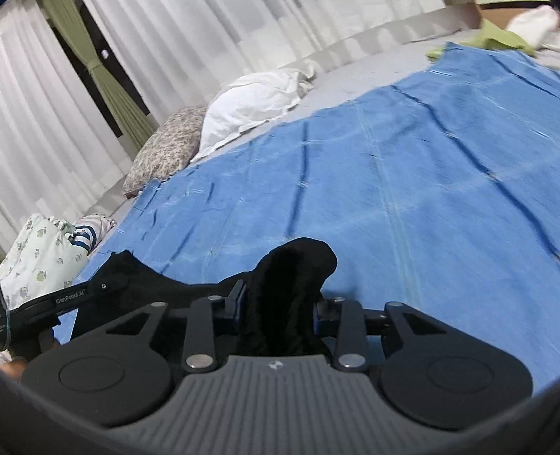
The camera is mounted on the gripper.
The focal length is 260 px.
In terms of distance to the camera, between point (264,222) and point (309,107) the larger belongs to point (309,107).
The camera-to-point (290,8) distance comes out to 1023mm.
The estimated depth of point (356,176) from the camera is 280mm.
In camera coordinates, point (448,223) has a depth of 162mm.
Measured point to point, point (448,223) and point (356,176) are 134mm apart.
